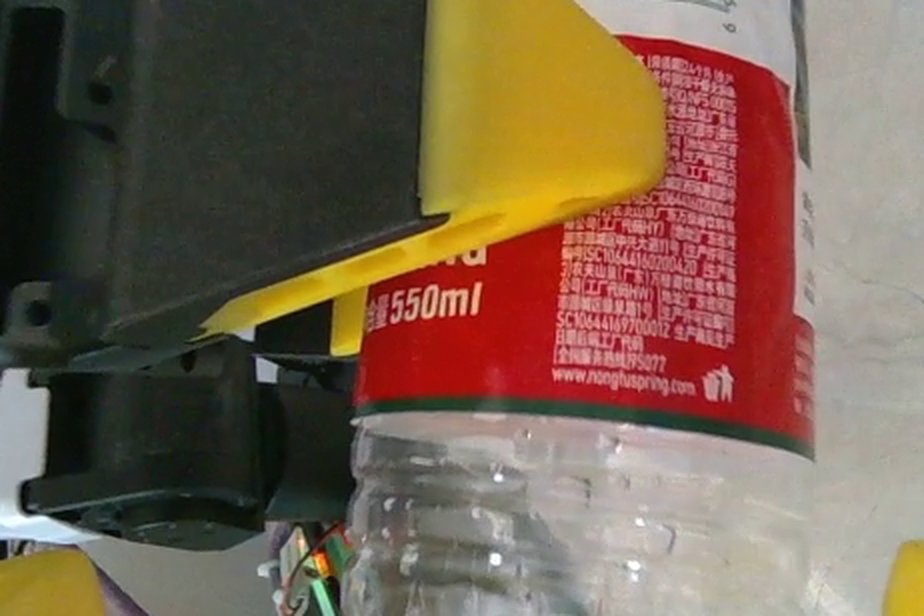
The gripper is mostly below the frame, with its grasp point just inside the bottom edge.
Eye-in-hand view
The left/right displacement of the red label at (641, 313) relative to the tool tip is 0.7 inches right.
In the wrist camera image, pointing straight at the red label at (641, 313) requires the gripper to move up.
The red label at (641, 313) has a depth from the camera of 3.9 inches.
